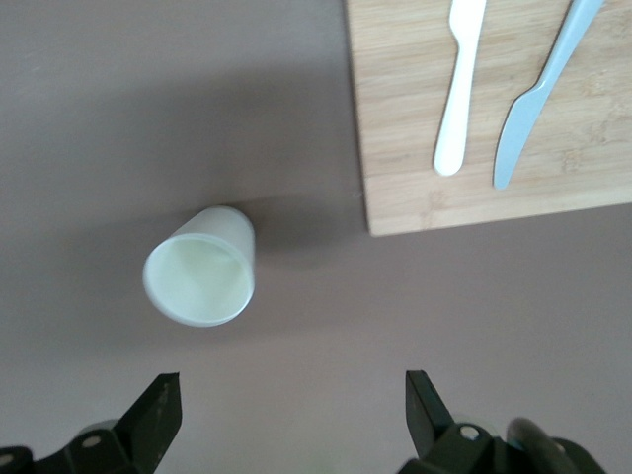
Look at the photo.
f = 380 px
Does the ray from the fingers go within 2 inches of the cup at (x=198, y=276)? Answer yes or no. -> no
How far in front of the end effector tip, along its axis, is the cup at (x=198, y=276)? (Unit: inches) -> ~6 inches
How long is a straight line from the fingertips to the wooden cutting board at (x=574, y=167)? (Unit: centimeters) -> ~29 centimeters
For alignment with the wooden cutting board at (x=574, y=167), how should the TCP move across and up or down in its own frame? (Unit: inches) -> right: 9 inches, up: 4 inches
